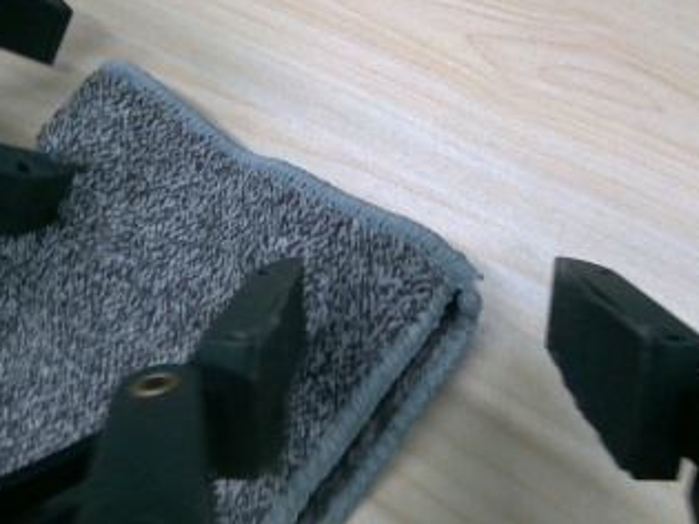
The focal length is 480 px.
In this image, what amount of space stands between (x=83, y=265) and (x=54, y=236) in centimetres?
1.4

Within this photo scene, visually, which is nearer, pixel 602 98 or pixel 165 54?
pixel 602 98

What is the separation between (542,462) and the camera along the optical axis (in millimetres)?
108

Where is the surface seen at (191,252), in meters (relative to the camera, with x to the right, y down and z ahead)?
(-0.042, -0.003, 0.133)

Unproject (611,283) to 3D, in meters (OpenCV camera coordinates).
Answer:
(0.046, 0.004, 0.081)

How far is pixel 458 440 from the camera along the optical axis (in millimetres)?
113

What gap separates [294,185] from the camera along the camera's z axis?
12.7cm

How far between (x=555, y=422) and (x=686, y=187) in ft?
0.242

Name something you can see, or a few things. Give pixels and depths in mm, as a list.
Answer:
- towel [138,269]: 136 mm

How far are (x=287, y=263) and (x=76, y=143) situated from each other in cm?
9.8

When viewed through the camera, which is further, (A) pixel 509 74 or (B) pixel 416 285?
(A) pixel 509 74

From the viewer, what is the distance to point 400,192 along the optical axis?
0.452 ft

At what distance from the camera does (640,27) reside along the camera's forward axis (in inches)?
5.67

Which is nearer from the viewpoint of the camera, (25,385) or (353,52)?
(25,385)

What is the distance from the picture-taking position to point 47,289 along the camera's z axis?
0.139 meters

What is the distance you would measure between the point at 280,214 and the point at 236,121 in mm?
56

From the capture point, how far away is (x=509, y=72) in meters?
0.146

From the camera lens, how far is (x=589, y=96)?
0.454 ft
